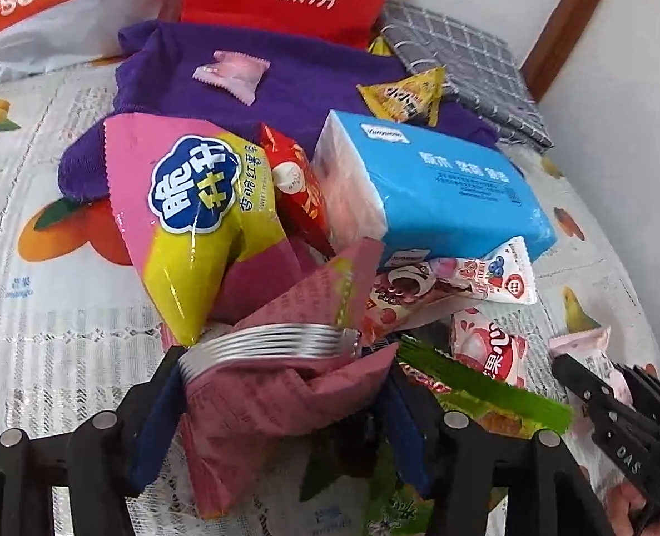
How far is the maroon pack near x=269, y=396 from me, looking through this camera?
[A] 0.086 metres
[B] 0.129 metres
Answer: [A] 0.086 metres
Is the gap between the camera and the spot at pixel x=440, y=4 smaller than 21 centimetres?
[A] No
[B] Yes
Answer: [A] No
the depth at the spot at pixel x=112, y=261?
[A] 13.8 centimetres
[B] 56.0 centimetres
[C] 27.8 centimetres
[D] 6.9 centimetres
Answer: [A] 13.8 centimetres
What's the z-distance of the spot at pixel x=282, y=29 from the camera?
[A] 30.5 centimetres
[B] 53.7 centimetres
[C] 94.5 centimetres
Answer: [A] 30.5 centimetres
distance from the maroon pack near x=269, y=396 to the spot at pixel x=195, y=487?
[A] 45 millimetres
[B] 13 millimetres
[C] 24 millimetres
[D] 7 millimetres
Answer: [A] 45 millimetres
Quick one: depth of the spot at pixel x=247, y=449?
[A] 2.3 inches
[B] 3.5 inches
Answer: [B] 3.5 inches
